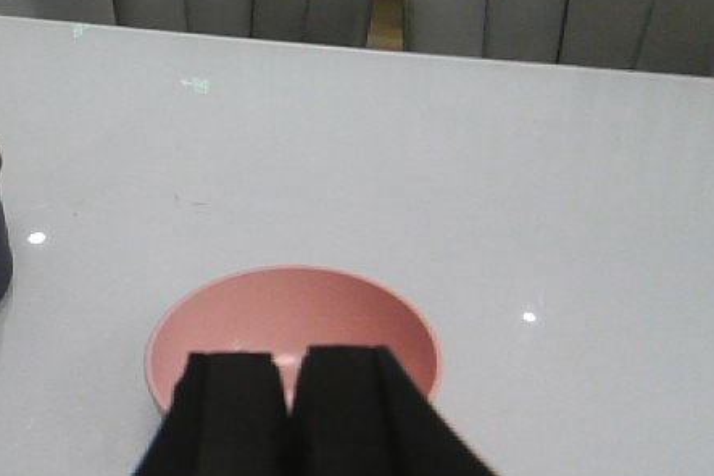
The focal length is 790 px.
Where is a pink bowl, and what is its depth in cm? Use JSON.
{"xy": [284, 308], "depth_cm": 42.9}
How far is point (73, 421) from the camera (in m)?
0.41
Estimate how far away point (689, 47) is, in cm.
112.7
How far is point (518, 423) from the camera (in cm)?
40.2
